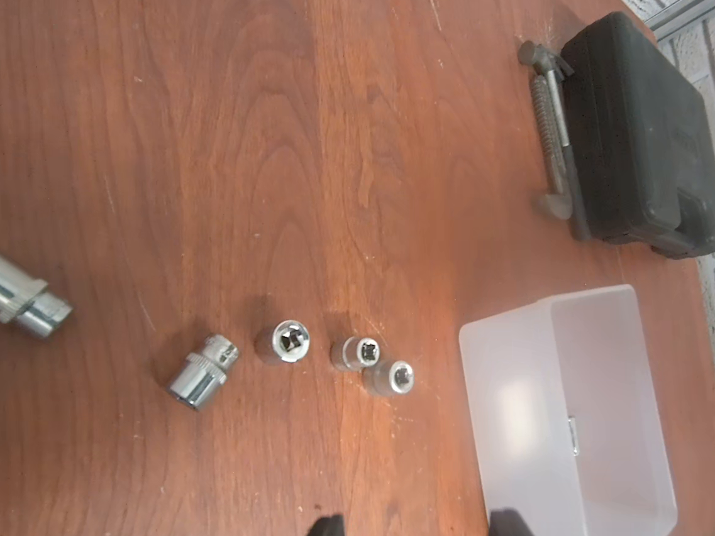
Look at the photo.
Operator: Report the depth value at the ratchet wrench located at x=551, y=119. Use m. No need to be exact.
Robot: 0.36 m
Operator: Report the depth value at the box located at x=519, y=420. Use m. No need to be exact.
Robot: 0.22 m
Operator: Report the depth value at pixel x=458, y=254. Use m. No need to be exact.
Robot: 0.28 m
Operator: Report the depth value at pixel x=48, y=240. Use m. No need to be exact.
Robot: 0.17 m
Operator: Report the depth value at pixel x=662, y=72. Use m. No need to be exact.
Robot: 0.39 m
